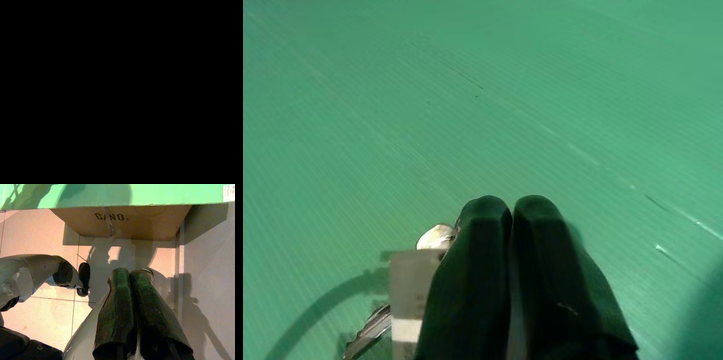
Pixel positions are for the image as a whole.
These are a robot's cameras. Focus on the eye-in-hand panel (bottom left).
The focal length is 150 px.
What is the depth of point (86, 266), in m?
0.69
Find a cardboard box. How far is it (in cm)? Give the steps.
Location: (124, 222)
Edge pixels: (67, 225), (181, 222)
Span in pixels = √((181 − 67)² + (225 − 222)²) = 114 px
Actual span ≈ 41.8 cm
Depth = focal length × actual span / span in pixels = 150 × 41.8 / 114 = 55.0 cm
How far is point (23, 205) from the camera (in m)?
0.33
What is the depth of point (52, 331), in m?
0.73
